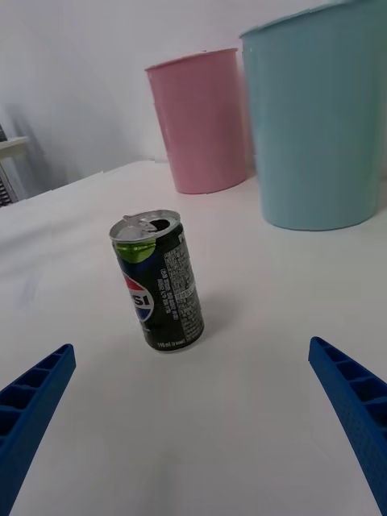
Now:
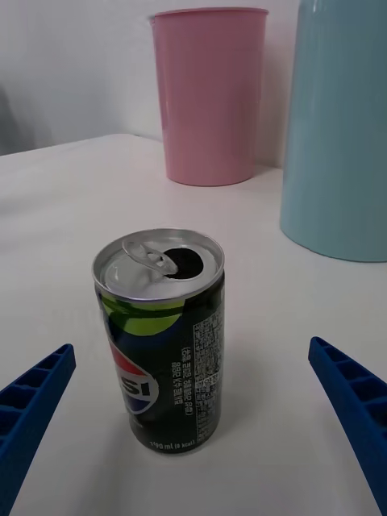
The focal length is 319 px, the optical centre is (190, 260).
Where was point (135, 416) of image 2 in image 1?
[144, 323]
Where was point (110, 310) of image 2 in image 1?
[120, 251]
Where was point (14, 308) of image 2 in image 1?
[67, 291]
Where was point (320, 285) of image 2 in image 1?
[287, 251]
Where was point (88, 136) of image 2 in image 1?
[111, 167]
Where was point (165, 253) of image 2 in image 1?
[150, 222]
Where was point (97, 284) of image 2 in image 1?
[112, 240]
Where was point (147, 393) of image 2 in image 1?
[148, 303]
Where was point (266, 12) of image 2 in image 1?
[235, 49]
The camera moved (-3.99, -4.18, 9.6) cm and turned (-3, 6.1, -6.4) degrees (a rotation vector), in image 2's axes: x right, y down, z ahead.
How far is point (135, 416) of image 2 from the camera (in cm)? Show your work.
In image 1: (144, 323)
Lens distortion: small
Without the rotation = (144, 323) rotated by (3, -6.1, 6.4) degrees = (103, 300)
Shift in y = 300 - 416 = -116 px
Pixels from centre = 300 - 260 = 40 px
Depth = (focal length * move down - pixels from centre * move ahead) / shift = (319 * (-4.18) - 40 * 9.6) / (-116) = (-1333.42 - 384) / (-116) = -1717.42 / (-116) = 14.8 cm
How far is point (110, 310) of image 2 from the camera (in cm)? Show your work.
In image 1: (120, 251)
Lens distortion: small
Without the rotation = (120, 251) rotated by (3, -6.1, 6.4) degrees = (86, 224)
Shift in y = 224 - 310 = -86 px
Pixels from centre = 224 - 260 = -36 px
Depth = (focal length * move down - pixels from centre * move ahead) / shift = (319 * (-4.18) - (-36) * 9.6) / (-86) = (-1333.42 - (-345.6)) / (-86) = -987.82 / (-86) = 11.5 cm
